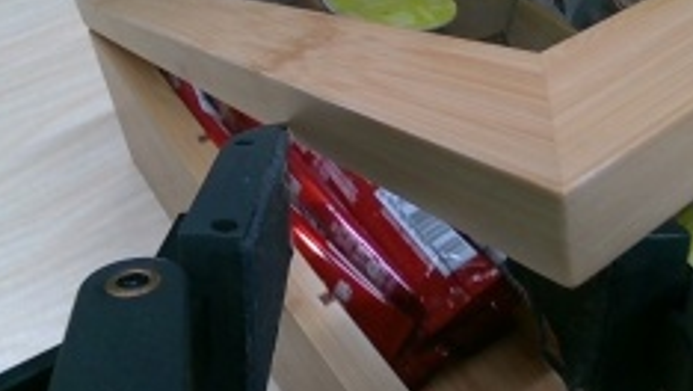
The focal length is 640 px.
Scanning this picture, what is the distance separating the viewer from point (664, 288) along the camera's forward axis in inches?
3.07

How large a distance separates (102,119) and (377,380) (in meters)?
0.221

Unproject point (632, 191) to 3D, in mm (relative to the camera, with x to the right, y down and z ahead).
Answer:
(34, -1, 75)

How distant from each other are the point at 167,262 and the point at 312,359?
0.098 metres

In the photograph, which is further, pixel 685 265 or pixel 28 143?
pixel 28 143

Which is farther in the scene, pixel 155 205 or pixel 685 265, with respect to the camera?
pixel 155 205

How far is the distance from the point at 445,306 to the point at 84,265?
0.154 meters

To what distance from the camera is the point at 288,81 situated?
0.388 feet

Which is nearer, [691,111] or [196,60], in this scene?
[691,111]

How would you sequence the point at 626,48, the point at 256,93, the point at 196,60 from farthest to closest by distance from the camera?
the point at 196,60 → the point at 256,93 → the point at 626,48

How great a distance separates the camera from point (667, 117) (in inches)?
3.01

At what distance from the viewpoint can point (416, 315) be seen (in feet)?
0.586

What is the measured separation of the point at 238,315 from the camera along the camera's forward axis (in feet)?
0.256

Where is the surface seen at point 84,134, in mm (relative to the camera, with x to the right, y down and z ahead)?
(-126, -30, 308)

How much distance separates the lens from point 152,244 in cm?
26.7

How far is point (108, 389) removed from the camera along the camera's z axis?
5.8 centimetres

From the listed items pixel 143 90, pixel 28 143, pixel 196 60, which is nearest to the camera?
pixel 196 60

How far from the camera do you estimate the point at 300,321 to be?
0.161m

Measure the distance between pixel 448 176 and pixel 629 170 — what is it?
0.072 ft

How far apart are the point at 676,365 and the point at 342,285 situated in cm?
11.2

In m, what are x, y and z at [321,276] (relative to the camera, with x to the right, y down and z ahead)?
(-0.007, 0.023, 0.182)

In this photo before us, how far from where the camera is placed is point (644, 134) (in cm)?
7.5

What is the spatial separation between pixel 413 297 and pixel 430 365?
38 millimetres
